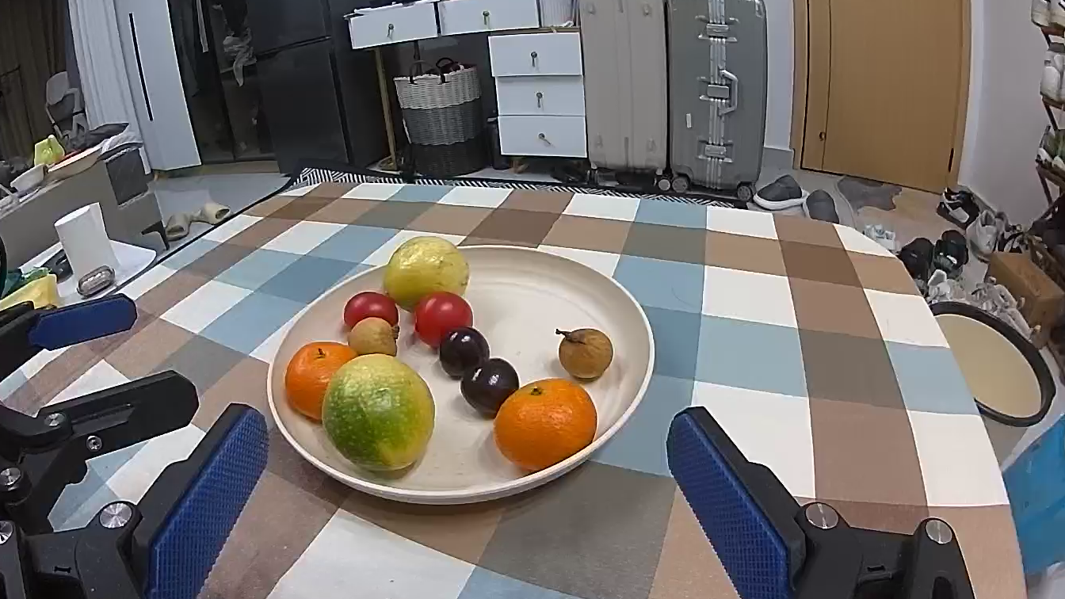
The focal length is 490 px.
[request] Which of the white cup or the green fruit located at (376, 407) survives longer if the picture is cropped upward from its bottom?
[reply] The white cup.
[request] Suppose the frame were flipped horizontally; would the white cup then be leftward of the green fruit located at (376, 407)?
[reply] No.
[request] Would denying that the green fruit located at (376, 407) is to the right of the white cup be a mistake?
[reply] Yes.
[request] Would an on-camera flash light the white cup more strongly than the green fruit located at (376, 407)?
[reply] No.
